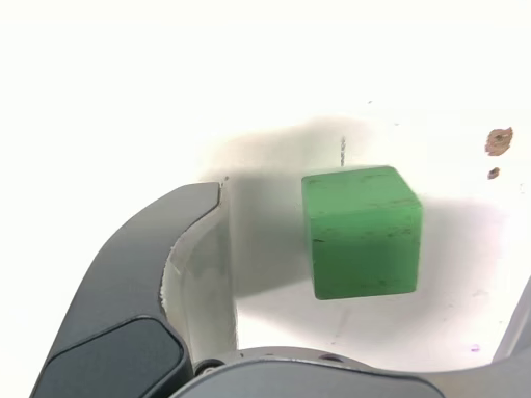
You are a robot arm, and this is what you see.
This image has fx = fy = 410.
Side to side, the width of the green cube is about 4 cm.
The image puts the green cube at a depth of 15 cm.
